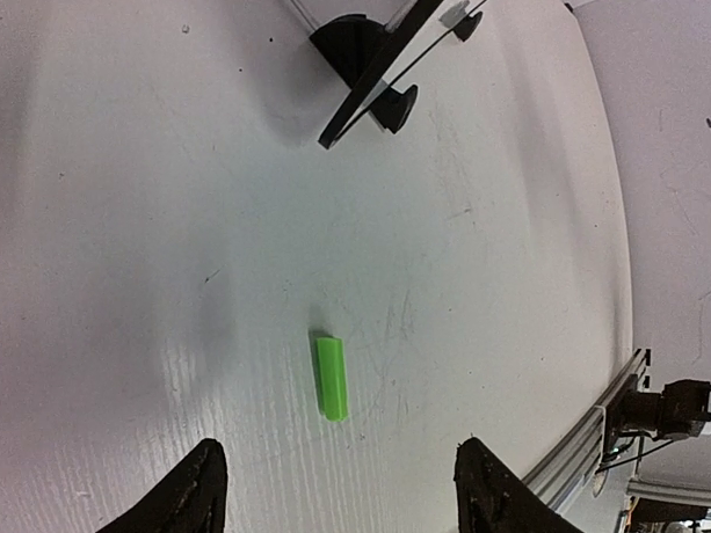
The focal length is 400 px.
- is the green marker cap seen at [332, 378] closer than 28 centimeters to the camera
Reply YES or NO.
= YES
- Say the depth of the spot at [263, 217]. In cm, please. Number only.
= 17.5
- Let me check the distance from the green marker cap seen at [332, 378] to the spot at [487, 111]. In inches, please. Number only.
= 10.2
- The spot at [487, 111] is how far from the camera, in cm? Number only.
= 31.1
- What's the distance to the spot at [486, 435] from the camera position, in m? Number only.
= 0.276
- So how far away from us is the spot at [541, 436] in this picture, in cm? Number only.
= 34.0
